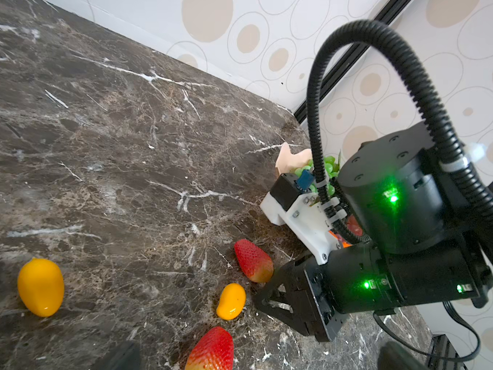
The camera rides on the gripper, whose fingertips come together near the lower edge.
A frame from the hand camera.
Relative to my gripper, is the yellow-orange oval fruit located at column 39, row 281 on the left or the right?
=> Looks like left.
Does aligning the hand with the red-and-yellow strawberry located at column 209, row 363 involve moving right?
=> no
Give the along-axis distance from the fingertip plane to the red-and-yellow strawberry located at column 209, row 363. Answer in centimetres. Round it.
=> The red-and-yellow strawberry located at column 209, row 363: 7 centimetres.
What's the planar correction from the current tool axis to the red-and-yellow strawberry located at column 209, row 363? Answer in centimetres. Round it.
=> Move the gripper 4 centimetres to the left and 10 centimetres down.
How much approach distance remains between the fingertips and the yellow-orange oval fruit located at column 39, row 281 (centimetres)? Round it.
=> Approximately 7 centimetres.
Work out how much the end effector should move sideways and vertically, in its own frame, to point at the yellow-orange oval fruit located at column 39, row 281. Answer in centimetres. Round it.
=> The in-plane displacement from the gripper axis to the yellow-orange oval fruit located at column 39, row 281 amounts to 15 centimetres to the left and 2 centimetres down.
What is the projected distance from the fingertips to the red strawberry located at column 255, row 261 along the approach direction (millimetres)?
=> Roughly 181 millimetres.
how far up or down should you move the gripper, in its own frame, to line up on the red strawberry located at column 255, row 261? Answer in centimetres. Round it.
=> The gripper's vertical error to the red strawberry located at column 255, row 261, expressed in its own frame, is 9 centimetres down.
